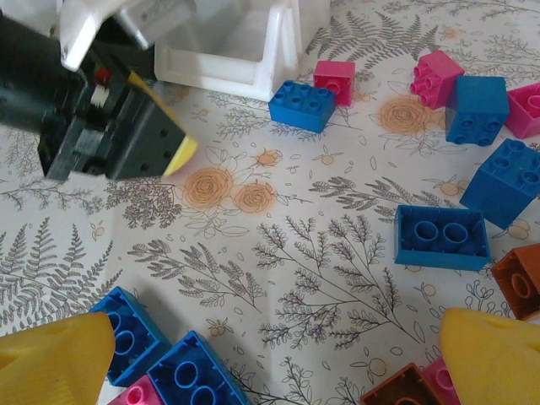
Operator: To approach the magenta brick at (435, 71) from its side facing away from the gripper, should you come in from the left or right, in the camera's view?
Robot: right
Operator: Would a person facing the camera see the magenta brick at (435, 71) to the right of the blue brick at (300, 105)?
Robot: no
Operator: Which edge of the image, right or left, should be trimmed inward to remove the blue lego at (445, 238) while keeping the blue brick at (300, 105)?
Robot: right
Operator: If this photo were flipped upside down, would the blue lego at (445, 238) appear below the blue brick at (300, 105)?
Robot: no
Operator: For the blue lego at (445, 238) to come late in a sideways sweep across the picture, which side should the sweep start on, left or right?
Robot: left
